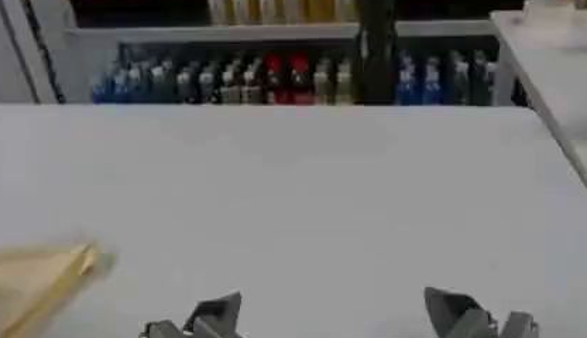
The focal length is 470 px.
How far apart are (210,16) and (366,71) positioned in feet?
1.591

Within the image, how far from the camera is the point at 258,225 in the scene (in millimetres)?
432

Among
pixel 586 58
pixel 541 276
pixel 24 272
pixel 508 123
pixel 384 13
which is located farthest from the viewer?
pixel 384 13

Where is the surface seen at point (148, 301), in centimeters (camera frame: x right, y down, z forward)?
(-11.0, 10.1, 35.6)

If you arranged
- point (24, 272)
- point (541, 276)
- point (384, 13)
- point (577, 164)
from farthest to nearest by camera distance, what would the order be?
1. point (384, 13)
2. point (577, 164)
3. point (24, 272)
4. point (541, 276)

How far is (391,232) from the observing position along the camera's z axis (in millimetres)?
406

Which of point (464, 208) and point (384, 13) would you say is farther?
point (384, 13)

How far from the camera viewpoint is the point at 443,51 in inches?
57.88

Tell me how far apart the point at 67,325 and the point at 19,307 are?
0.046 metres

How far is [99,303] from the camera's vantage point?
1.178ft

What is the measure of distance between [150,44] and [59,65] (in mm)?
315

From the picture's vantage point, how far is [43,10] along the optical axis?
1407mm

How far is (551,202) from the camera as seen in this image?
16.77 inches

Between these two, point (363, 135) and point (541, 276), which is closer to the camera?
point (541, 276)

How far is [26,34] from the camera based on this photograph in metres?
2.154

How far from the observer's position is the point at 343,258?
15.06 inches

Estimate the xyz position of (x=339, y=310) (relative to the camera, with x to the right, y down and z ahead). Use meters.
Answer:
(0.034, 0.103, 0.332)

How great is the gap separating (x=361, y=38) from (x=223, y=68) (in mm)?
494

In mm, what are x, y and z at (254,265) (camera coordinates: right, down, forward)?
(-31, 79, 384)

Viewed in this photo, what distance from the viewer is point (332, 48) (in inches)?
60.46

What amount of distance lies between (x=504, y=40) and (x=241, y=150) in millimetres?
641

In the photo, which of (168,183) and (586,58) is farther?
(586,58)

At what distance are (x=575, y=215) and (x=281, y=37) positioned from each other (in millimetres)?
1067
